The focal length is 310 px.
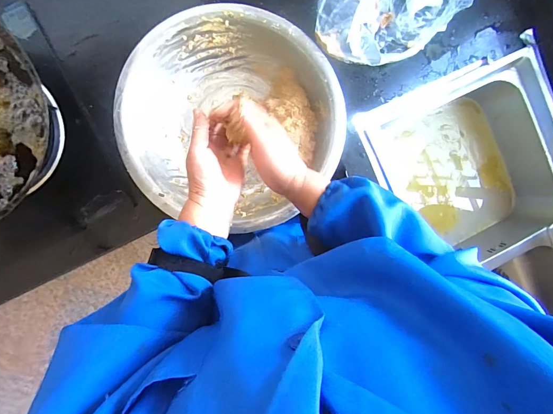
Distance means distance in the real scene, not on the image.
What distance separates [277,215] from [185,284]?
0.232m

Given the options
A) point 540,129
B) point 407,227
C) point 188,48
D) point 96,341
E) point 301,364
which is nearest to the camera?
point 301,364

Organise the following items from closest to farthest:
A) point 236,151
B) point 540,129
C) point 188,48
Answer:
point 236,151 → point 188,48 → point 540,129

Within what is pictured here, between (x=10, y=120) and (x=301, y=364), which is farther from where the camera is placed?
(x=10, y=120)

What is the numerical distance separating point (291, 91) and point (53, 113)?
16.72 inches

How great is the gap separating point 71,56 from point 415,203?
0.816m

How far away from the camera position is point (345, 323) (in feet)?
0.772

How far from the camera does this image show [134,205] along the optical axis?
0.631 meters

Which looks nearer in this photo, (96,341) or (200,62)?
(96,341)

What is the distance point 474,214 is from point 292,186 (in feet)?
2.165

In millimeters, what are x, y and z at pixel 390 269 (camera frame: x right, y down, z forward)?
(97, 54, 267)

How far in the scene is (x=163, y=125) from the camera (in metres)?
0.588

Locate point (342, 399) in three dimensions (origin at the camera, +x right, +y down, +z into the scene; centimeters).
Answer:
(3.7, 10.8, 17.8)

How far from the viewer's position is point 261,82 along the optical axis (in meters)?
0.612

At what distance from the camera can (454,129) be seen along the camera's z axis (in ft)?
2.582

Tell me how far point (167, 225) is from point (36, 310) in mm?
1406

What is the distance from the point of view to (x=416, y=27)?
0.596 metres

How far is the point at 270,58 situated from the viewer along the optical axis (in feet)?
1.950

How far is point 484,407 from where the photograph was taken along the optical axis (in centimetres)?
17.0

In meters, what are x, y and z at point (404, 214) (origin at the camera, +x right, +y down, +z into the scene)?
(0.151, 0.009, 0.363)

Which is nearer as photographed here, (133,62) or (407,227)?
(407,227)

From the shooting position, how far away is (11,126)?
484 mm

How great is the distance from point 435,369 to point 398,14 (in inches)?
24.14
